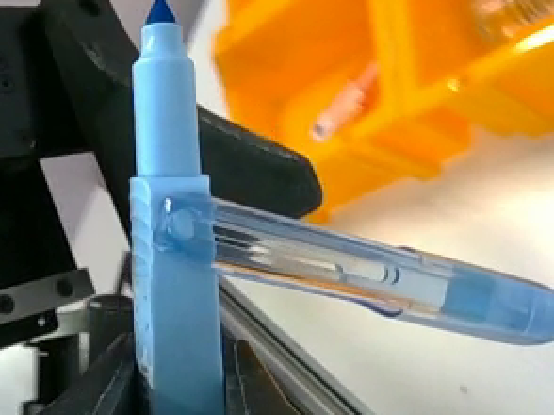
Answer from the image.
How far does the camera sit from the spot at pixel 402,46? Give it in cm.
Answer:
I'd say 37.8 cm.
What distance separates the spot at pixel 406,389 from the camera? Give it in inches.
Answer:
The spot at pixel 406,389 sits about 16.6 in away.
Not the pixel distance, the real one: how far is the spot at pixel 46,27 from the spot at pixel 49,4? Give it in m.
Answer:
0.007 m or so.
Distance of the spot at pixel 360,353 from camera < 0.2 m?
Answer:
no
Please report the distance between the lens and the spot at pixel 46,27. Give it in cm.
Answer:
I'd say 22.5 cm.
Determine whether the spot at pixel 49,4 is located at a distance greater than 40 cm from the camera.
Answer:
no
